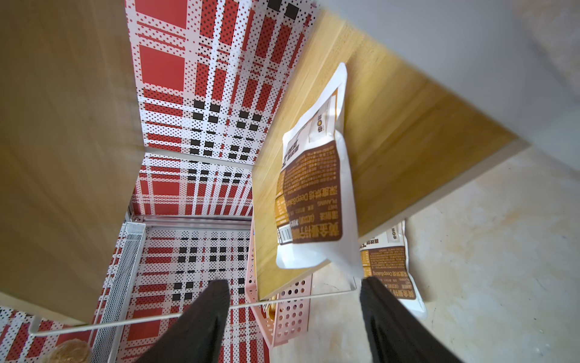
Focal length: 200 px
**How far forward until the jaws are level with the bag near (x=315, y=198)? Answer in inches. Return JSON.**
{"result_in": 1.7}

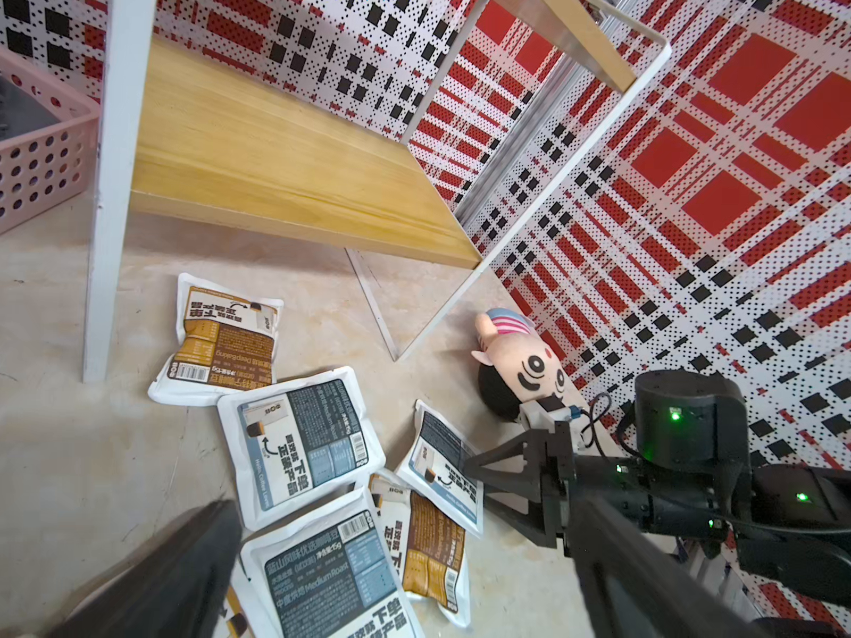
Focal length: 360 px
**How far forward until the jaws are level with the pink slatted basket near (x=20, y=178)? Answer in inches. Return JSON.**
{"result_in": 9.0}

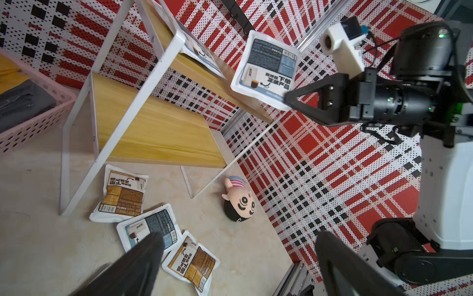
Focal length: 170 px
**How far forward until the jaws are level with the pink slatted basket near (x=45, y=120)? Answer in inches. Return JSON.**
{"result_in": 9.5}

